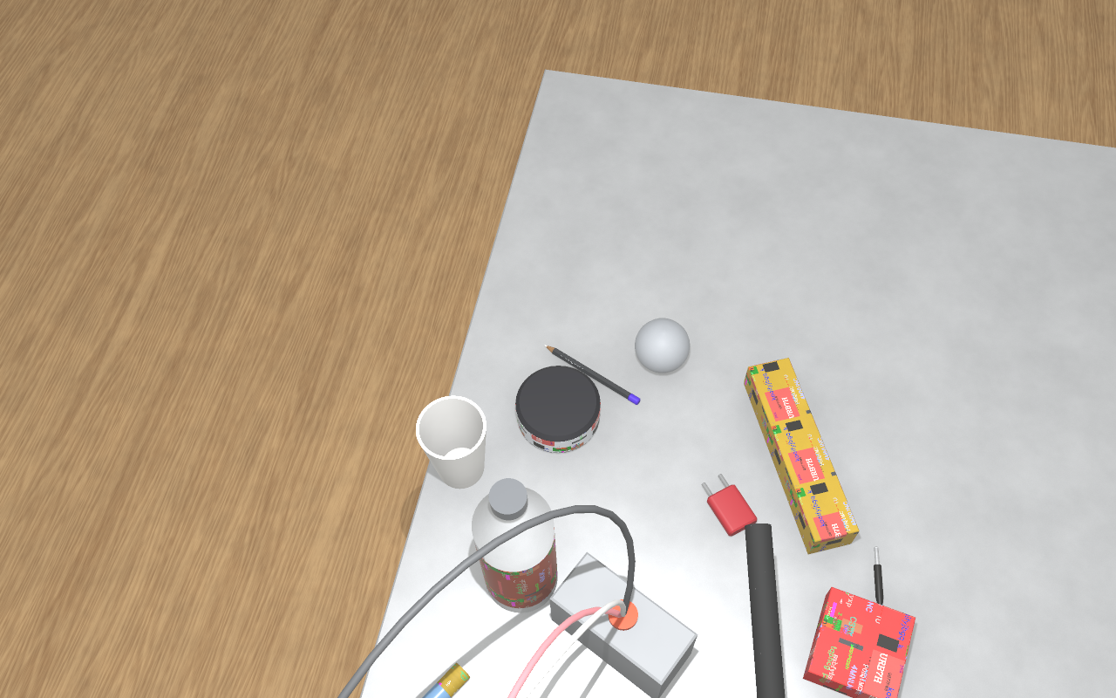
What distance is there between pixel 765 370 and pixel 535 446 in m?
0.243

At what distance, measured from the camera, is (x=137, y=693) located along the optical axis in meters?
1.655

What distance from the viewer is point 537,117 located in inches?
49.84

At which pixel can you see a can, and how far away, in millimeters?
(558,408), 1027 millimeters

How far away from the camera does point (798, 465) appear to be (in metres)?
0.989

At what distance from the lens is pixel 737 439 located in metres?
1.044

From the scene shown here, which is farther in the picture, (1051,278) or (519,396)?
(1051,278)

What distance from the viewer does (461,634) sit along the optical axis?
3.122ft

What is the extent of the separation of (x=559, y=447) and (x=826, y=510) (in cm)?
26.2

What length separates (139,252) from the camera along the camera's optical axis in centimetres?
209.1

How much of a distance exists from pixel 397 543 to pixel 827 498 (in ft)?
3.207

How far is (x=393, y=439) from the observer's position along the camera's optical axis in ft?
6.133

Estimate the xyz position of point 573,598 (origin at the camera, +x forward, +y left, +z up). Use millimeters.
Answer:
(894, -13, -216)

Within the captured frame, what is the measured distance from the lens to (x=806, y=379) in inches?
42.39

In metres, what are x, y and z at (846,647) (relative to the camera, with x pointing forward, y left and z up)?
(0.910, -0.253, -0.262)

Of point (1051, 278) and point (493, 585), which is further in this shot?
point (1051, 278)

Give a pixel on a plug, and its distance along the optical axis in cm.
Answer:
[878, 578], 96.2 cm

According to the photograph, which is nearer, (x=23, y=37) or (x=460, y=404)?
(x=460, y=404)

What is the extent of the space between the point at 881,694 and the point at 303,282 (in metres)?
1.459
